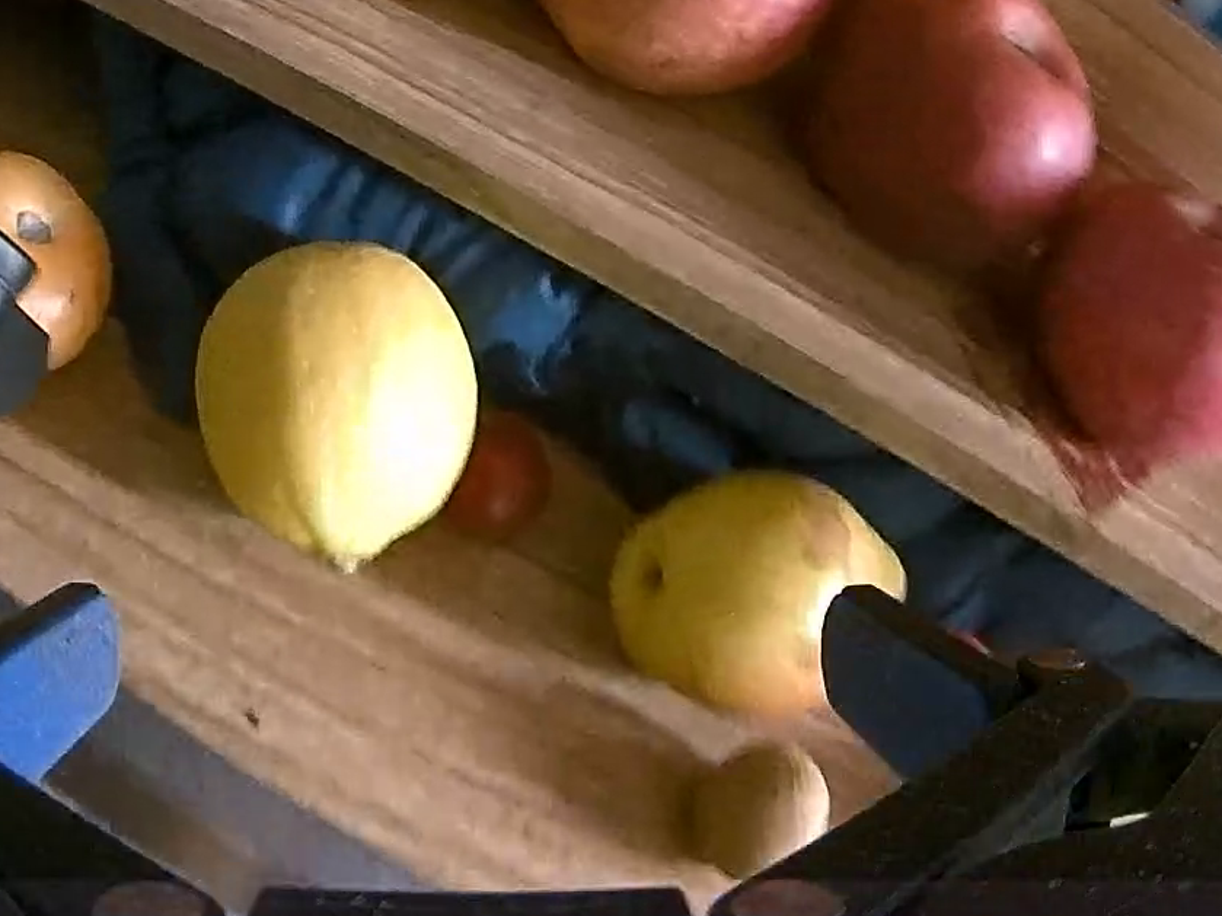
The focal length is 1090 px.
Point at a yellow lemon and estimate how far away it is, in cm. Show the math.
Location: (331, 358)
Edge pixels: (252, 268), (420, 525)
Span in the image = √((420 - 252)² + (525 - 268)²) = 307 px
Real span ≈ 5.8 cm
Depth = focal length · real span / span in the image = 1090 · 5.8 / 307 = 20.6 cm
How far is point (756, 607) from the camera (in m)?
0.195
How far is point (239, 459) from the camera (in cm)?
19.9
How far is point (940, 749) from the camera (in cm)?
9.7
